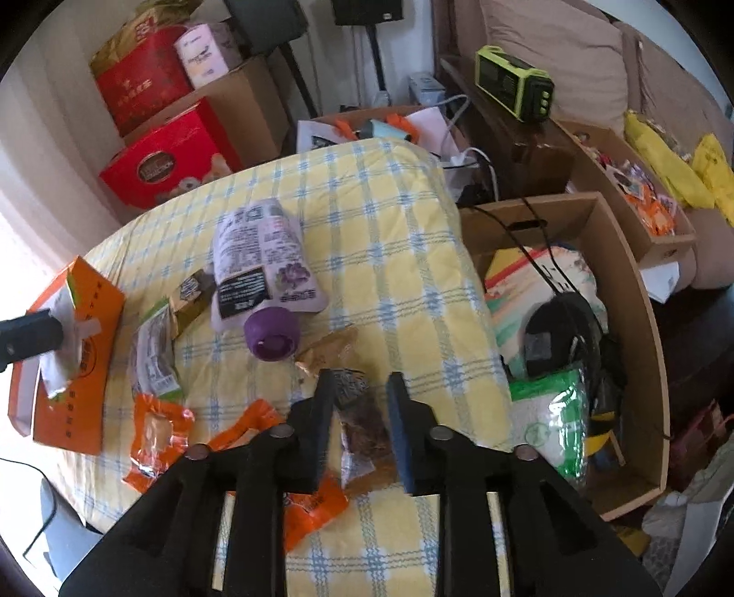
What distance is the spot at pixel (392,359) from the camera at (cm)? It's roughly 15.2 cm from the lens.
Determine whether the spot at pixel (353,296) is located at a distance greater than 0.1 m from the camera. Yes.
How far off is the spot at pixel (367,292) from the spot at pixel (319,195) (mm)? 113 mm or so.
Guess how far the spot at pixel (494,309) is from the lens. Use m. About 0.345 m.
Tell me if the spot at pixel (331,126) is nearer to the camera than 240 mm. No.
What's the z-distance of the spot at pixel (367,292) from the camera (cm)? Estimated at 17.6 cm.
